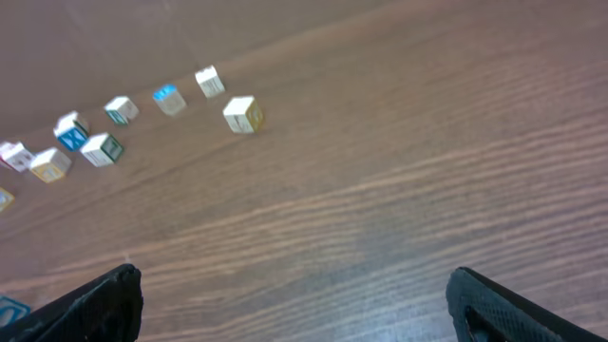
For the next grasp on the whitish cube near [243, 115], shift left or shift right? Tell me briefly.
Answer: To center on the whitish cube near [243, 115], the arm must translate left.
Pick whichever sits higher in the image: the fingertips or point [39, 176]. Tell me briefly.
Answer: Point [39, 176] is higher in the image.
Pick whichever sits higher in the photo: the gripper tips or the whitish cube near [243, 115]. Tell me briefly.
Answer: In the photo, the whitish cube near [243, 115] appears higher than the gripper tips.
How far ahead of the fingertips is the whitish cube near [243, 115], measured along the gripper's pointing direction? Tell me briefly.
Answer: The approach-axis offset between the TCP and the whitish cube near [243, 115] is 25.8 centimetres.
